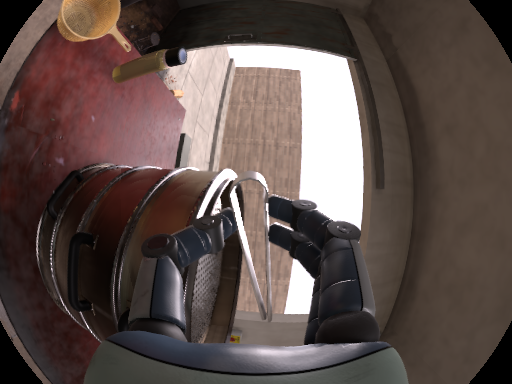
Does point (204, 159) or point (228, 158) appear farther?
point (228, 158)

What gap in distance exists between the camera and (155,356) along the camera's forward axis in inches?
0.77

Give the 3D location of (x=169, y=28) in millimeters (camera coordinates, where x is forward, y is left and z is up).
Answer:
(1264, 1084, 2049)

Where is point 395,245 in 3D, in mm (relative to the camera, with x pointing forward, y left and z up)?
(1016, -1115, -428)

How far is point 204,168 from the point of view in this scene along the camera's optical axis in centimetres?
378.4

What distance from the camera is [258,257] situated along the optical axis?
425.6 centimetres

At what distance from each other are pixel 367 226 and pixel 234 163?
381.2 cm

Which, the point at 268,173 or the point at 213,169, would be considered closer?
the point at 213,169

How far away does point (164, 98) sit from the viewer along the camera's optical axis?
732mm

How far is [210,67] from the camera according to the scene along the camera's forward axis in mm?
3086

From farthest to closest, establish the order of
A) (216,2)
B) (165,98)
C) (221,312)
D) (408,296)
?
(216,2)
(408,296)
(165,98)
(221,312)

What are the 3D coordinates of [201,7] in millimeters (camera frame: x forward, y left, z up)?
(1288, 744, 2518)

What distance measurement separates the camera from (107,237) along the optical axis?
0.195 m

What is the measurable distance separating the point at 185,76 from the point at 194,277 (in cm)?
303.4

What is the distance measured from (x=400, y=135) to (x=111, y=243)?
5.980 feet

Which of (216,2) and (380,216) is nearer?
(380,216)

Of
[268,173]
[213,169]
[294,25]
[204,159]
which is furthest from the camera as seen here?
[268,173]

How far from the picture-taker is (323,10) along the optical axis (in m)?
1.191

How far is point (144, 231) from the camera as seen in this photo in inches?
8.16

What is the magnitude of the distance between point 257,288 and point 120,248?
19.6 cm

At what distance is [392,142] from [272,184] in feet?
11.111

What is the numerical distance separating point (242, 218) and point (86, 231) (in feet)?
1.811

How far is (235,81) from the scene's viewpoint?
15.389 feet
